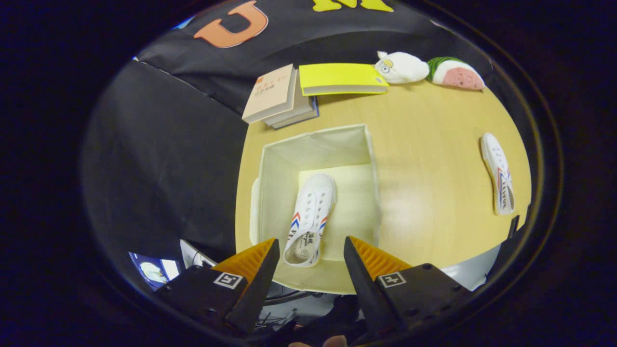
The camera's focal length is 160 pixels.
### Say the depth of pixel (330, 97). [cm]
It's 47.9 cm away.

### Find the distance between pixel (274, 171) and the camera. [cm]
Around 29.3 cm.

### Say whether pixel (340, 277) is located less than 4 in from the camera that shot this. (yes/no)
No.

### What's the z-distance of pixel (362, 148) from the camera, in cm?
Maybe 27.4 cm.

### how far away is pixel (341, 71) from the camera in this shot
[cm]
It's 37.5 cm away.

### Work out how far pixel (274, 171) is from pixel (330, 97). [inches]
About 15.3 in apart.

